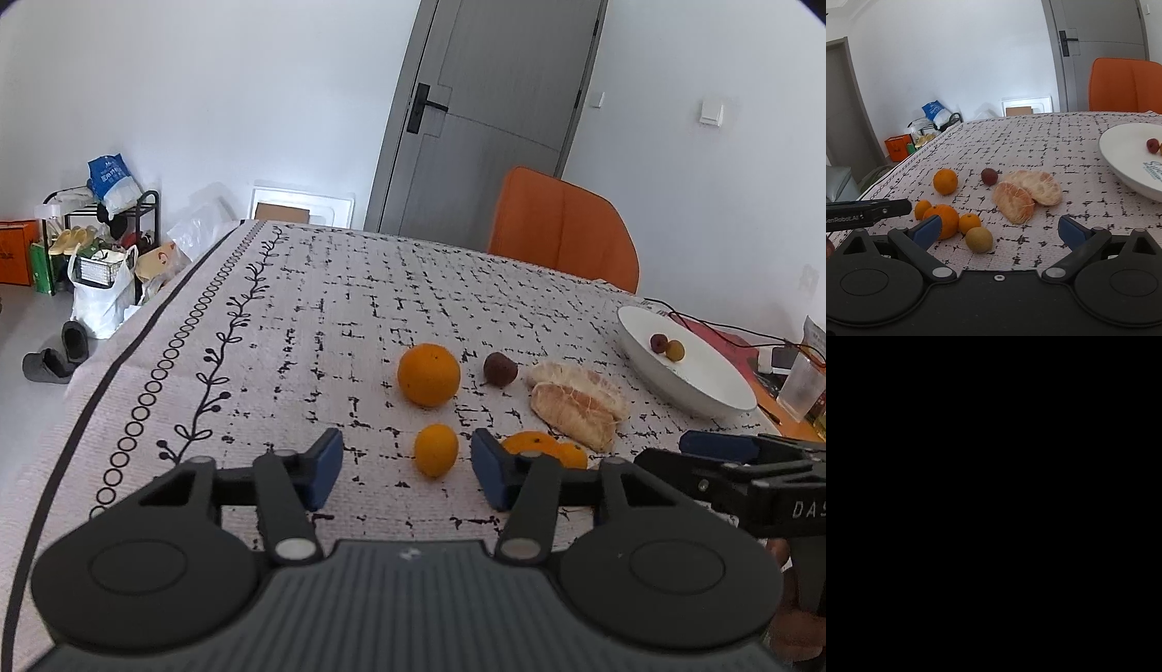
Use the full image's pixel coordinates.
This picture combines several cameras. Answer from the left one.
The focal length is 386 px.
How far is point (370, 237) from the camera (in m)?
0.502
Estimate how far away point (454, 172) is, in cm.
161.3
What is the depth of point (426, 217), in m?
1.707
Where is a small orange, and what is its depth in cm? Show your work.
Position in the image: (436, 450)
Edge pixels: (436, 424), (436, 479)
Size in pixels = 479 - 424 = 55 px
True size ≈ 2.8 cm
Distance from the camera = focal length * true size / size in pixels = 386 * 2.8 / 55 = 19.7 cm
